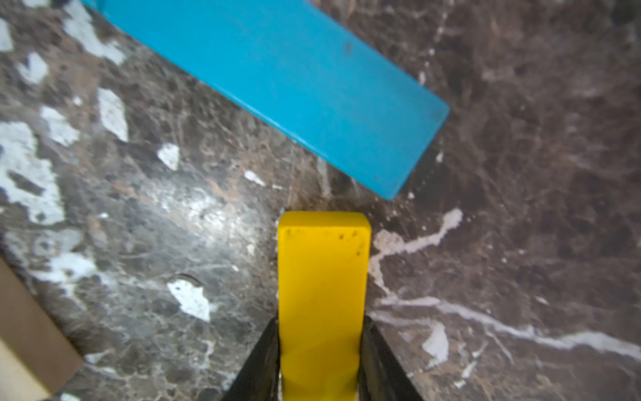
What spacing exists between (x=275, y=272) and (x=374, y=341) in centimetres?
4.2

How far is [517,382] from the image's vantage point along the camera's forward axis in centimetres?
10.6

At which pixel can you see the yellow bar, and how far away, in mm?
(322, 277), 75 mm

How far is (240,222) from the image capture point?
3.34 inches

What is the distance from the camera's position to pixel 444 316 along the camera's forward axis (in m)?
0.096

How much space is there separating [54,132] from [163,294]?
6.5 centimetres

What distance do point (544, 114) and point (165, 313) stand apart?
0.160 meters

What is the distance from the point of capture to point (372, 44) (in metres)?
0.071

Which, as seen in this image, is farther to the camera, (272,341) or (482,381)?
(482,381)

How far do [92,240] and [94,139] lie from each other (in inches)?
1.44

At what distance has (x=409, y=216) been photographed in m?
0.085

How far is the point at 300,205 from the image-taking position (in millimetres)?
84

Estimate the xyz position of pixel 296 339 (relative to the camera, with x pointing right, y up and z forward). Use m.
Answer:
(-0.008, -0.046, 0.080)

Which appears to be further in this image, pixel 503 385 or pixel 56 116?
pixel 503 385

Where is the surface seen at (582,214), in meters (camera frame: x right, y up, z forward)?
(0.101, -0.005, 0.085)

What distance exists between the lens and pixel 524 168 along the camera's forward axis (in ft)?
0.265

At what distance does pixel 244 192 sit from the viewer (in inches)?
3.24

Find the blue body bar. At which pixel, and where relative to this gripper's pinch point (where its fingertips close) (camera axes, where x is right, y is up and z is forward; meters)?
[277, 79], offset (-0.011, 0.080, -0.036)
